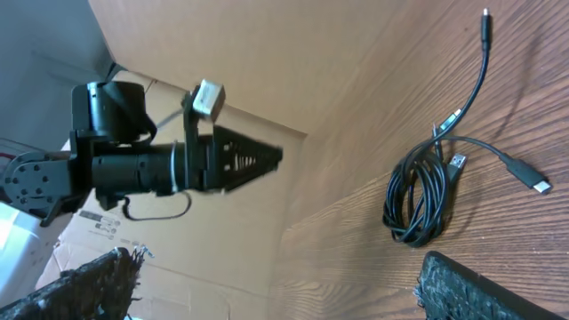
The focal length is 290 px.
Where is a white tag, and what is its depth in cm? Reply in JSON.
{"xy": [206, 94], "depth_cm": 33.5}
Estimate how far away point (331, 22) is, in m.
0.663
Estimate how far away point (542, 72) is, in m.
0.236
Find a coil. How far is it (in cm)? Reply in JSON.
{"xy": [390, 209], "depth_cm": 36.4}
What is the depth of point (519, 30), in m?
0.272
